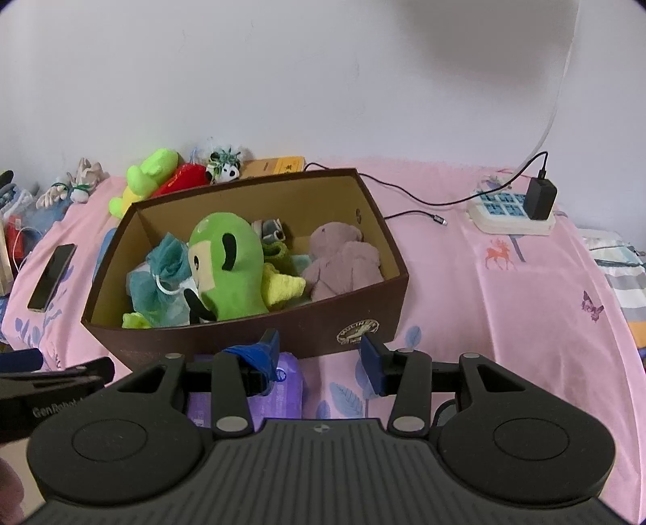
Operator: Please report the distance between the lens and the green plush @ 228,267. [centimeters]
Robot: Estimated at 24.6 cm.
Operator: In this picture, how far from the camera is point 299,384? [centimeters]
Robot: 24.3 cm.
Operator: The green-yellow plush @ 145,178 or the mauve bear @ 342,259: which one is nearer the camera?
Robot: Pretty sure it's the mauve bear.
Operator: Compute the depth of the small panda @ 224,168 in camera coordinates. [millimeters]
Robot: Somewhere near 536 mm.
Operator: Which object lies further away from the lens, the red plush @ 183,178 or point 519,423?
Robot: My answer is the red plush @ 183,178.
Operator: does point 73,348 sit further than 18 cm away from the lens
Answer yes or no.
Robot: yes
